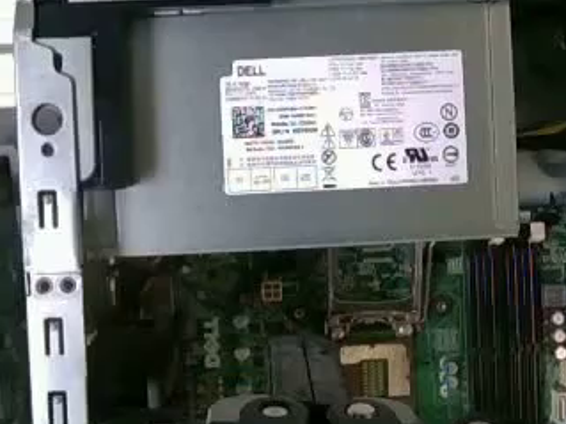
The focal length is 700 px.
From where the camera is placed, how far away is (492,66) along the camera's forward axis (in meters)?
0.224

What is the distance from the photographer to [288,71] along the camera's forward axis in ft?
0.724

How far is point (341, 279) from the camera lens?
373mm

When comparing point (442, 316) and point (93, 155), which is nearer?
point (93, 155)

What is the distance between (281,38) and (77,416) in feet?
0.430

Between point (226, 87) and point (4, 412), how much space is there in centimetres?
19.8

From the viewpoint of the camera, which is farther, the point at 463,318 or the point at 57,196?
the point at 463,318

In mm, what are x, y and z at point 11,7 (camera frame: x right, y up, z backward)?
(-146, 109, -362)

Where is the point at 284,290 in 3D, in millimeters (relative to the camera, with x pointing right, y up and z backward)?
(1, -40, -373)

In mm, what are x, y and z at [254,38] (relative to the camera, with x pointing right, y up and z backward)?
(-9, 55, -219)

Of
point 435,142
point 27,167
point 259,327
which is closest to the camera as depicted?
point 27,167

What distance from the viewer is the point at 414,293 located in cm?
36.5

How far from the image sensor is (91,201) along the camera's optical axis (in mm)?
217

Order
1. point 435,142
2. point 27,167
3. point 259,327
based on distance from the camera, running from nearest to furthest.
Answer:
point 27,167, point 435,142, point 259,327

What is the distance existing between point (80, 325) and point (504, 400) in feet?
0.835

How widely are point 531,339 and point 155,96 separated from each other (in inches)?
9.96

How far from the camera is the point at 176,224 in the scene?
0.224 m

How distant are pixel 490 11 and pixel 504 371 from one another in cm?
22.2

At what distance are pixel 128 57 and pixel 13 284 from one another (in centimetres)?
16.5

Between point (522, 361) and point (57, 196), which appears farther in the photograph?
point (522, 361)

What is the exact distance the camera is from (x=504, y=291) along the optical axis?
37.5cm

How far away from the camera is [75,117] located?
0.672ft

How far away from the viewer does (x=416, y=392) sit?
0.383 m
